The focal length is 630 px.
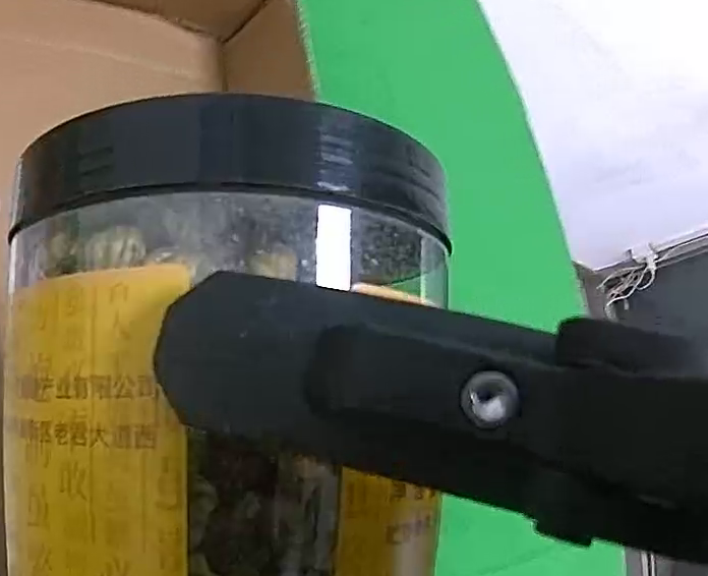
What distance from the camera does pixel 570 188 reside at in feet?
5.316

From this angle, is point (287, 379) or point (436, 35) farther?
point (436, 35)

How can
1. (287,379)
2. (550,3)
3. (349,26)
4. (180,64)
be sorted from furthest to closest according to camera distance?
(550,3), (349,26), (180,64), (287,379)

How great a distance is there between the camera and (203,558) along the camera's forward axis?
82 millimetres

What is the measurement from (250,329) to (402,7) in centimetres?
55.9

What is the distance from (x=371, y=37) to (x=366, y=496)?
1.529 ft

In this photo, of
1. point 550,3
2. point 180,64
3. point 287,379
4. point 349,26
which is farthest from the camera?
point 550,3

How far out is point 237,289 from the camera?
79mm

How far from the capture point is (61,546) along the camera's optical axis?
83mm

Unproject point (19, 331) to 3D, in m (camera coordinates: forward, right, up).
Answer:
(0.094, -0.055, -0.006)

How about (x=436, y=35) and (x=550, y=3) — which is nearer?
(x=436, y=35)

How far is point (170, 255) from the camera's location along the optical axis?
8.7 cm

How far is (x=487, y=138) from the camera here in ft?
1.823

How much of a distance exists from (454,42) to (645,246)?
1.672 m

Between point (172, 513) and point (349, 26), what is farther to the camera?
point (349, 26)

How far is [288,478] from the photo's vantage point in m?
0.086

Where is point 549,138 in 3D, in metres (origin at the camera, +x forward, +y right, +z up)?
(1.386, 0.460, 0.356)

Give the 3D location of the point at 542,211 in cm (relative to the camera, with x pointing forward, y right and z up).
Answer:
(58.3, 18.2, 7.9)

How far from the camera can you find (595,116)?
4.296 ft

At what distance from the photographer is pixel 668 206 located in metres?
1.743

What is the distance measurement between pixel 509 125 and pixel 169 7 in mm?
387

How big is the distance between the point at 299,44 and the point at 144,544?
10.52 inches
